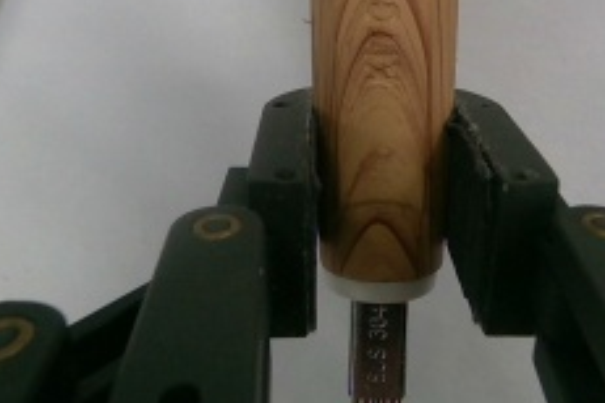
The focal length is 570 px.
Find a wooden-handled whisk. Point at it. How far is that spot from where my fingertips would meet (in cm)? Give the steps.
Where the fingertips would meet: at (389, 153), depth ≈ 11.2 cm
Wooden-handled whisk: at (386, 43), depth ≈ 8.5 cm
Ahead = object depth − fingertip depth = 8.5 − 11.2 = -2.7 cm
Right of the fingertips ≈ -0.3 cm
Down from the fingertips ≈ -1.8 cm
Straight-line distance = √(ahead² + right² + down²) = √((-2.7)² + (-0.3)² + (-1.8)²) = 3.3 cm
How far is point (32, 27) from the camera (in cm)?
13.7
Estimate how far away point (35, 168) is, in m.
0.139
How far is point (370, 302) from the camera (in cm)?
9.2
